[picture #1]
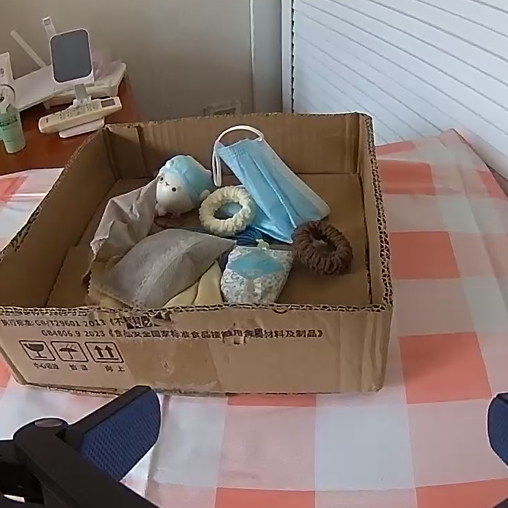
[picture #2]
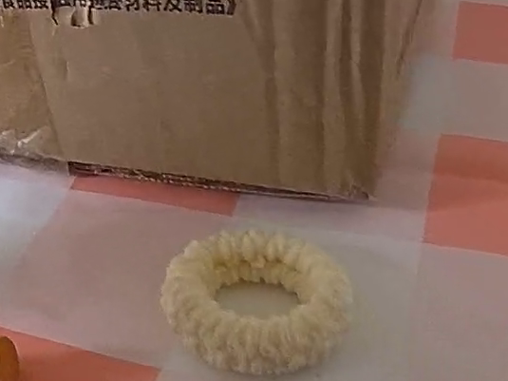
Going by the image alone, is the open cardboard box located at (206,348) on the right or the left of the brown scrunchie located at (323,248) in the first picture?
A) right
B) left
B)
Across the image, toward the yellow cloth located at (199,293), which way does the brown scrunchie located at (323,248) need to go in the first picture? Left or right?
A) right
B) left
B)
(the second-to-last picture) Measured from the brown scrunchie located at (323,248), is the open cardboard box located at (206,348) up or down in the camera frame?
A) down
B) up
A)
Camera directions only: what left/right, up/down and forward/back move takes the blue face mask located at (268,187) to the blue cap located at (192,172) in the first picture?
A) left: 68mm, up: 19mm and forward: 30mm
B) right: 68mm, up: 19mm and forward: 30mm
A)
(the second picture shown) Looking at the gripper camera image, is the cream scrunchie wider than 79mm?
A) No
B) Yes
A)
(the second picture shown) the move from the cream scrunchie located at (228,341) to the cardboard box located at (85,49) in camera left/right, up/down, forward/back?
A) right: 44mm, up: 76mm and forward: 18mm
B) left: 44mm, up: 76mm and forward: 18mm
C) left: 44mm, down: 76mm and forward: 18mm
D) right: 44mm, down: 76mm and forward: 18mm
B)
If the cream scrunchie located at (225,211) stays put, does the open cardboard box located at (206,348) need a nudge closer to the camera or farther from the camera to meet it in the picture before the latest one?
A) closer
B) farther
B)
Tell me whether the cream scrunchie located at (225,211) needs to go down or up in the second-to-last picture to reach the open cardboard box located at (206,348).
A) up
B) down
B)
